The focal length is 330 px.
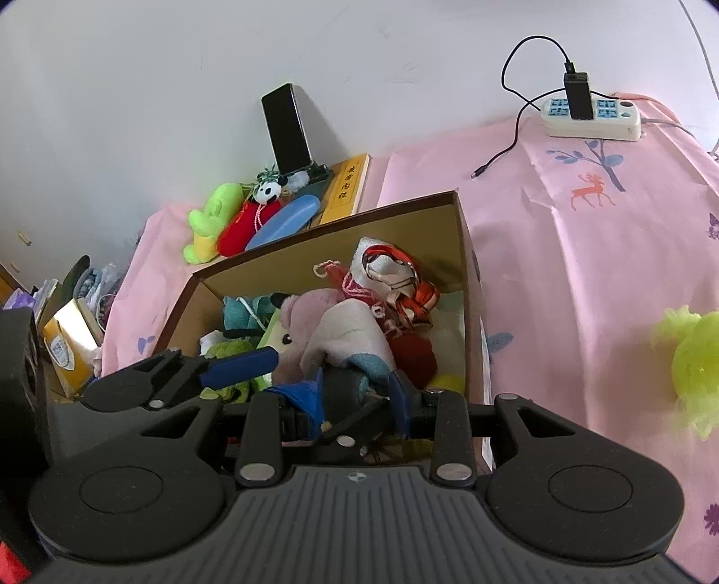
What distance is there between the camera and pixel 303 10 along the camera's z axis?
0.388 meters

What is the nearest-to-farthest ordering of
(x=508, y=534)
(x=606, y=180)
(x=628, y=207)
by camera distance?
(x=508, y=534)
(x=628, y=207)
(x=606, y=180)

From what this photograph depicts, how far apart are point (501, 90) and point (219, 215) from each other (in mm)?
566

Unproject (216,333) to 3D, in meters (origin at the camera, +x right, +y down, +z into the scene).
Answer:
(-0.163, 0.047, 0.360)

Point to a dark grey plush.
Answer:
(342,387)

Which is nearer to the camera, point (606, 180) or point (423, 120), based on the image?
point (606, 180)

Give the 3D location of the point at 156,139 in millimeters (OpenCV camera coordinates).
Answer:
(-458, -346, 597)

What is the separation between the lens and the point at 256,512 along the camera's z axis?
1.75 inches

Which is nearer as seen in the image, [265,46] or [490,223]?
[490,223]

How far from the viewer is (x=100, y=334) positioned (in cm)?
64.1

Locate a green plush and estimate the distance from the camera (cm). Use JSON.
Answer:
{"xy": [211, 216], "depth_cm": 59.8}

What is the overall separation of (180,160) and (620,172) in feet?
2.691

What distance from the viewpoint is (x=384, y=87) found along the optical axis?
486mm

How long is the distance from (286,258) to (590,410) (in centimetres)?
30.5

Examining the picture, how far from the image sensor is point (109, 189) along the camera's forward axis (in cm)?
72.0

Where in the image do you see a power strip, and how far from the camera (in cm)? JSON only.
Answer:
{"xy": [598, 120], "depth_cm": 33.5}

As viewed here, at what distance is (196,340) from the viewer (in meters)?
0.354

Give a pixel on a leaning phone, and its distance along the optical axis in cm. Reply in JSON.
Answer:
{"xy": [288, 128], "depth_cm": 51.8}

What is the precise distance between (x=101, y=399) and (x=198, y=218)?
19.90 inches

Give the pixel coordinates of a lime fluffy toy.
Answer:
(692, 360)

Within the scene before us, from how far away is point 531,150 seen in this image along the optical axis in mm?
405

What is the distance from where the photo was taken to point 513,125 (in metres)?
0.460

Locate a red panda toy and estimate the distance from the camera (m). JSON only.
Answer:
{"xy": [252, 216], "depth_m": 0.580}
